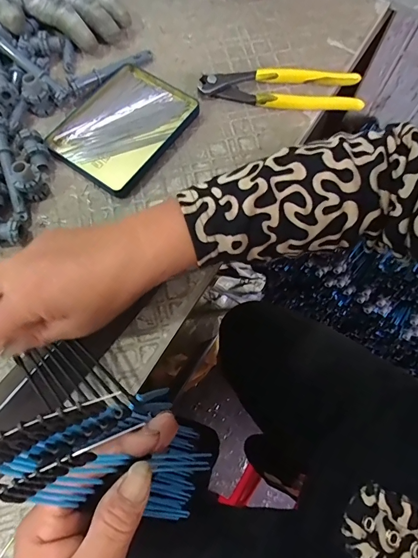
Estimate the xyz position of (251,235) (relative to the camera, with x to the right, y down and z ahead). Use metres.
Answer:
(0.029, -0.029, 0.262)

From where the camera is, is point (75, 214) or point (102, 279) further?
point (75, 214)

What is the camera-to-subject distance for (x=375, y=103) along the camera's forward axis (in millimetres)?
778

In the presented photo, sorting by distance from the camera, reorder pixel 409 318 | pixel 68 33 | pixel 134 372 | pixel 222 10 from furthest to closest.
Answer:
pixel 409 318, pixel 222 10, pixel 68 33, pixel 134 372

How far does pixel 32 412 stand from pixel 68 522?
0.345 ft

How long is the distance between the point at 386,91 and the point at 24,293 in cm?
78.0

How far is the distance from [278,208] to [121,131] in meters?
0.209

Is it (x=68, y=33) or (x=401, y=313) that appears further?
(x=401, y=313)

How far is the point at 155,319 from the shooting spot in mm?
319

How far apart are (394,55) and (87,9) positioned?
1.827 ft

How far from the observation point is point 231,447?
0.994 metres

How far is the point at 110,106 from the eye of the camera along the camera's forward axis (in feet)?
1.284

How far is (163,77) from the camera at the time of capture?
40.9 centimetres

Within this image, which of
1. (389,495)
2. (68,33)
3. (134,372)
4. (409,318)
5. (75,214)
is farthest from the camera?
(409,318)

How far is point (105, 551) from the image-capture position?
0.186m

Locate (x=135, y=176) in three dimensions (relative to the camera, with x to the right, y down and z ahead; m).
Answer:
(-0.069, -0.096, 0.363)

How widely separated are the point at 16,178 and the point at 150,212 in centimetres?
14.9

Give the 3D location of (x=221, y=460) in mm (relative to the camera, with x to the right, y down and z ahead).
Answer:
(32, 463, 987)

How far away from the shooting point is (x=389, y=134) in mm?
266

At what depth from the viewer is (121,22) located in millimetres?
412

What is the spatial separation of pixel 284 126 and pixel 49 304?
0.286m

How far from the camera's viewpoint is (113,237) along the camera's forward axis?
252 millimetres

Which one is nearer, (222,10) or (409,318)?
(222,10)
